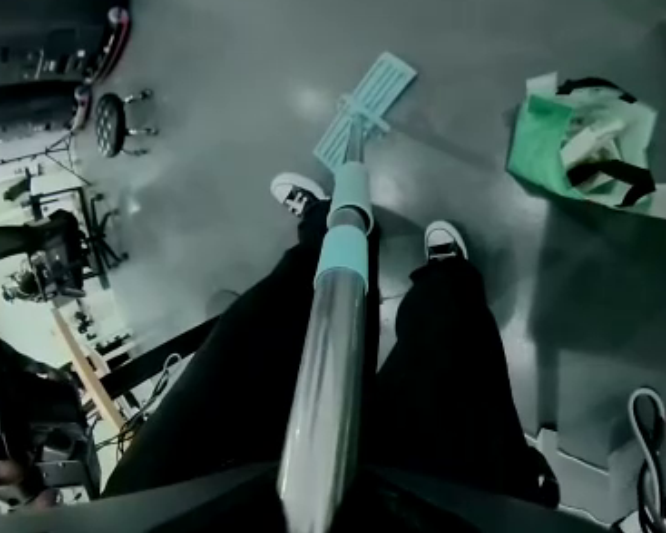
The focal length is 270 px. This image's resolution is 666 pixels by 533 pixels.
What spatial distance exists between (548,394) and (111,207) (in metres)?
2.788

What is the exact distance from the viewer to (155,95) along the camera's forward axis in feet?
3.860

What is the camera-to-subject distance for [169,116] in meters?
1.159

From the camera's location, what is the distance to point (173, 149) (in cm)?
120.4

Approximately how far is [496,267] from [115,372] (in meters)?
1.225

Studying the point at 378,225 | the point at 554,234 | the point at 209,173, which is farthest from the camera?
the point at 209,173

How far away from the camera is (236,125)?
0.967 metres

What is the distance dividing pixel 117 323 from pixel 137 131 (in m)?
2.790

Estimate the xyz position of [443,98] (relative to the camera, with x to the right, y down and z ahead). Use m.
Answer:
(0.270, -0.422, 0.627)

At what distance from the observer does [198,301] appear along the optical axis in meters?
1.463

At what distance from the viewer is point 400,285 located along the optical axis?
2.675 feet

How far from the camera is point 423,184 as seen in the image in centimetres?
71.0

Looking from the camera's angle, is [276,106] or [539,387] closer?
[539,387]

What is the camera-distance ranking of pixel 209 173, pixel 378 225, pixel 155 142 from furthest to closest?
pixel 155 142 → pixel 209 173 → pixel 378 225

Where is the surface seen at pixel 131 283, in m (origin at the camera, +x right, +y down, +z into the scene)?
(-1.745, 0.087, 2.052)

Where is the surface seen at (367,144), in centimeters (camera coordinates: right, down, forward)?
(9.6, -34.5, 75.9)

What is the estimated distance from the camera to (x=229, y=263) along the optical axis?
3.949 feet

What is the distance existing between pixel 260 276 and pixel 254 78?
29.28 inches

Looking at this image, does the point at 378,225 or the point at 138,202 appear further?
the point at 138,202

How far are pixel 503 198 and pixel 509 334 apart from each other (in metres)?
0.358

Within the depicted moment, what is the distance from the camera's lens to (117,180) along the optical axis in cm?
163.6

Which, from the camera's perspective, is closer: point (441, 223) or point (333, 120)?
point (441, 223)

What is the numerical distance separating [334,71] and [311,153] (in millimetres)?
251
